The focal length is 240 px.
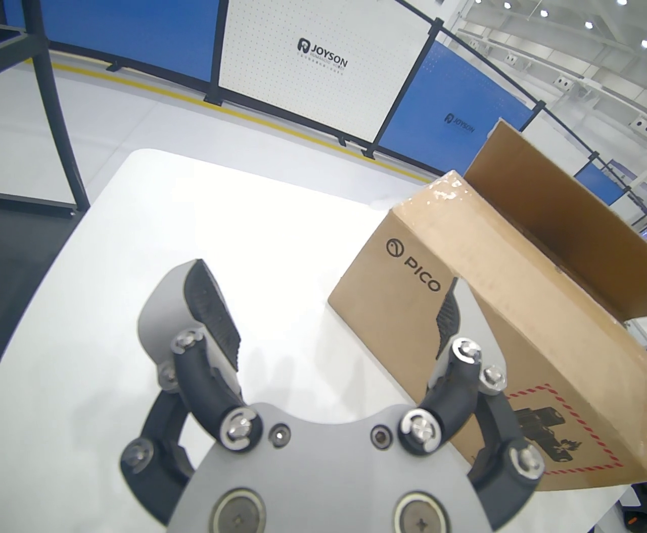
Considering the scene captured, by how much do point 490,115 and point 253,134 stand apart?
2.22m

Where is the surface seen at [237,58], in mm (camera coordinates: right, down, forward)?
(-713, -1587, 1754)

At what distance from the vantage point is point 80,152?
1.11 meters

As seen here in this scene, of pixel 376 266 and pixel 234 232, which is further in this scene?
pixel 234 232

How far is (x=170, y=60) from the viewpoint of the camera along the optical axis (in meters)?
1.67

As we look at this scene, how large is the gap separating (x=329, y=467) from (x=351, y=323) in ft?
0.88

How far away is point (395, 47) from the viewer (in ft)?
5.92

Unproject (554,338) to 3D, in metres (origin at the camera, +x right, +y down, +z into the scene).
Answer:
(0.194, 0.063, 0.198)

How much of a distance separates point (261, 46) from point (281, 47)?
0.15 metres

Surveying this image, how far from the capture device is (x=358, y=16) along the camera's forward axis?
1636 millimetres

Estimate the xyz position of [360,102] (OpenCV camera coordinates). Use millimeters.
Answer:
(262, -1458, 2109)

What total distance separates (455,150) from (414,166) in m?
0.43

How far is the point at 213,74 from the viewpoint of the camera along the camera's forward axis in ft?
5.86

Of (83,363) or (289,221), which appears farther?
(289,221)

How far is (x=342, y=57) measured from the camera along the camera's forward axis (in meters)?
1.83

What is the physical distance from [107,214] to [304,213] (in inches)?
10.90

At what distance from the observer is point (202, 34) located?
158.4 cm

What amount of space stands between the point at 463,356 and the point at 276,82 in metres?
2.44

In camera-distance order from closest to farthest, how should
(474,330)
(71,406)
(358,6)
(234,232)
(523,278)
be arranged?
1. (474,330)
2. (71,406)
3. (523,278)
4. (234,232)
5. (358,6)

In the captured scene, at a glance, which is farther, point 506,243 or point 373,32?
point 373,32

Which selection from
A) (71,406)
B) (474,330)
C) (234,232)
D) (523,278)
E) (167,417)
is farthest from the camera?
(234,232)

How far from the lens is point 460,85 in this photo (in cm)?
203.1

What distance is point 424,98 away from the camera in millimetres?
2105
